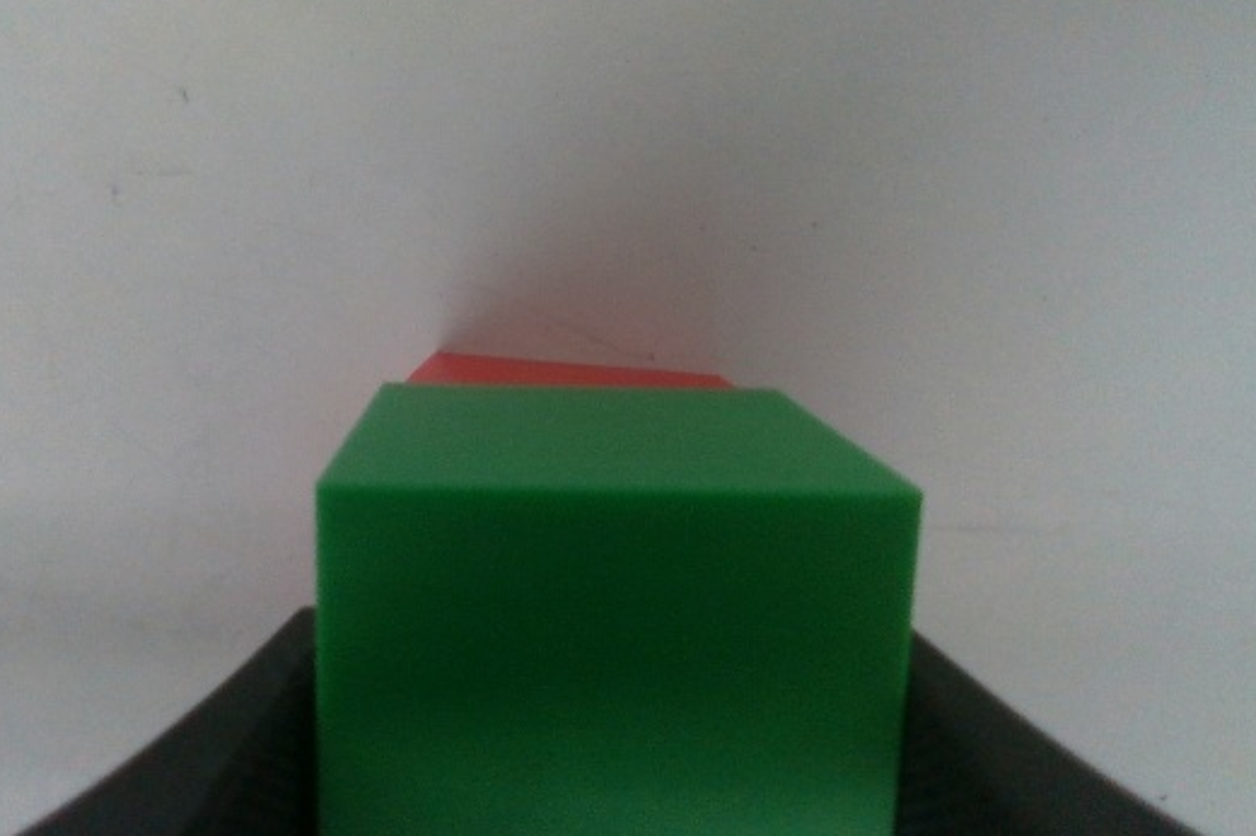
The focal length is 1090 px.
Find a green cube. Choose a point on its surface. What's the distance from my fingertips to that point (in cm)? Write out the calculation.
Where the fingertips would meet: pixel (580, 701), depth ≈ 11.9 cm
Green cube: pixel (617, 619), depth ≈ 9.4 cm
Ahead = object depth − fingertip depth = 9.4 − 11.9 = -2.5 cm
Right of the fingertips ≈ 0.2 cm
Down from the fingertips ≈ -1.4 cm
Straight-line distance = √(ahead² + right² + down²) = √((-2.5)² + 0.2² + (-1.4)²) = 2.9 cm
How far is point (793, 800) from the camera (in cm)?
9.7
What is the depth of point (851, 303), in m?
0.180
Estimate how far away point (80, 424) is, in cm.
18.2
